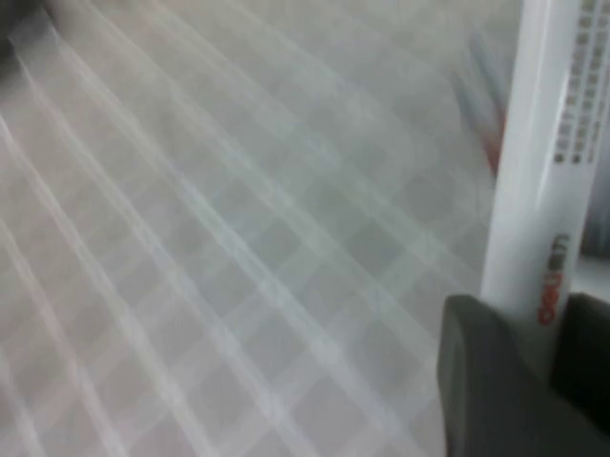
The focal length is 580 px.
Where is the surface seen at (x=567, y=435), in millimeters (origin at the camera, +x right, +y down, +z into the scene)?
(30, 24, 66)

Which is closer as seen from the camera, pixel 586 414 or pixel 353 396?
pixel 586 414

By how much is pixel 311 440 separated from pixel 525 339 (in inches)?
8.97

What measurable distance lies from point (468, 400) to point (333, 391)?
0.25 metres

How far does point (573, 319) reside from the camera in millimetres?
104

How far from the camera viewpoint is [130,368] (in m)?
0.34

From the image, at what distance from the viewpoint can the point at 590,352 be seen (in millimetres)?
97

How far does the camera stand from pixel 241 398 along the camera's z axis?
33.1 cm

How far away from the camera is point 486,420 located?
0.07 m

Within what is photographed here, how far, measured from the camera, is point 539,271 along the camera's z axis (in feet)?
0.33

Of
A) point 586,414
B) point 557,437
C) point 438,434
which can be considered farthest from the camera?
point 438,434

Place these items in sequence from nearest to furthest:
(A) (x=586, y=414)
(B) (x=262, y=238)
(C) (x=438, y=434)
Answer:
(A) (x=586, y=414)
(C) (x=438, y=434)
(B) (x=262, y=238)

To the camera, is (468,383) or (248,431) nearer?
(468,383)

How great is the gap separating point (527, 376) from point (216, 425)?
26.2 centimetres

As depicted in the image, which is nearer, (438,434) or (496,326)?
(496,326)

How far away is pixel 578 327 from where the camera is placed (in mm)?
102

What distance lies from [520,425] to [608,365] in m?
0.03

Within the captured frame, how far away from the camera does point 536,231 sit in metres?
0.10

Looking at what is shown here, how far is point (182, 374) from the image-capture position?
33.3 centimetres

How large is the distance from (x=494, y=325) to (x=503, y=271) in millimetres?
10

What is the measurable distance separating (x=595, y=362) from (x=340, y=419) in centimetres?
23.2

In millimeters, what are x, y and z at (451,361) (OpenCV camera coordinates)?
(27, 24, 106)

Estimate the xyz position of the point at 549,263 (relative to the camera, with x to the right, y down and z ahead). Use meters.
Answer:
(0.042, 0.006, 0.101)
